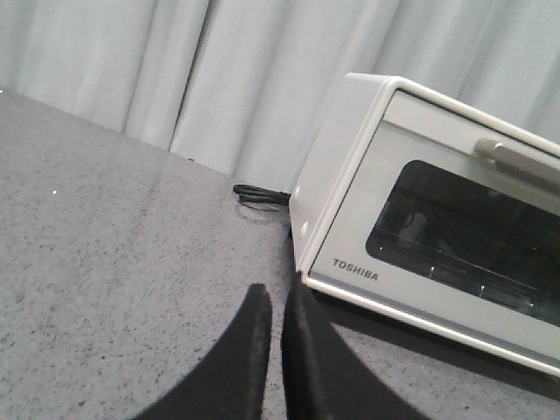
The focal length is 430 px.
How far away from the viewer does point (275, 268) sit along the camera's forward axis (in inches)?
16.79

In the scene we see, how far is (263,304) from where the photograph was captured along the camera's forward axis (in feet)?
0.32

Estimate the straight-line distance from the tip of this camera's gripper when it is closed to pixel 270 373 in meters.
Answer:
0.19

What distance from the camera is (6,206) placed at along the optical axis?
34.3cm

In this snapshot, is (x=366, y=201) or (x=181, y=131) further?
(x=181, y=131)

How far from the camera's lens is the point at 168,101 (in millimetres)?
634

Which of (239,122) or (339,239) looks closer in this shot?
(339,239)

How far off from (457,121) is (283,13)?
15.22 inches

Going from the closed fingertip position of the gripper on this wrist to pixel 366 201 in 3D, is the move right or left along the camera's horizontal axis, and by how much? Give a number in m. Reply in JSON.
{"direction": "right", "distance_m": 0.068}

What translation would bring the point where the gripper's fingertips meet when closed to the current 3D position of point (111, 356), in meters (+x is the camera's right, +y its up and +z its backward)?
(-0.093, -0.058, -0.125)

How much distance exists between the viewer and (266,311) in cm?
9.4

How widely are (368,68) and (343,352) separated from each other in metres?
0.61

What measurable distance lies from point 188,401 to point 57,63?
67.6cm

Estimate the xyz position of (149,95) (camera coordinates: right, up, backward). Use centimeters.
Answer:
(-19.3, 14.2, -63.8)

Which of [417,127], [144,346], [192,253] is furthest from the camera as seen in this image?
[192,253]

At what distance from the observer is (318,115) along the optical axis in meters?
0.66

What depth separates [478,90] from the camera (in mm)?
675

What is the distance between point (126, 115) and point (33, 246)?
377 millimetres

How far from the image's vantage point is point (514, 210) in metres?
0.34

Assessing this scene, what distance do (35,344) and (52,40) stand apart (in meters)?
0.53

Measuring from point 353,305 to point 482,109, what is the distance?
43.4 centimetres

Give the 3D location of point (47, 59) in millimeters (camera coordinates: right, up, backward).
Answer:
(-334, 191, -625)

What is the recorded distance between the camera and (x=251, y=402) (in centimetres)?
6.4

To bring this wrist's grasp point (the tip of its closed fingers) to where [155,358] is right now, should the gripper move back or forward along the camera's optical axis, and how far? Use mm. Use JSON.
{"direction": "forward", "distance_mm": 137}

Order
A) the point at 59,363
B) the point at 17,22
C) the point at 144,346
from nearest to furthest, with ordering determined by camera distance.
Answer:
the point at 59,363, the point at 144,346, the point at 17,22

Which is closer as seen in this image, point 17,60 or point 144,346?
point 144,346

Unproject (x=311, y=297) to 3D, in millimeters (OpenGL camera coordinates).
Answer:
(7, -25, -102)
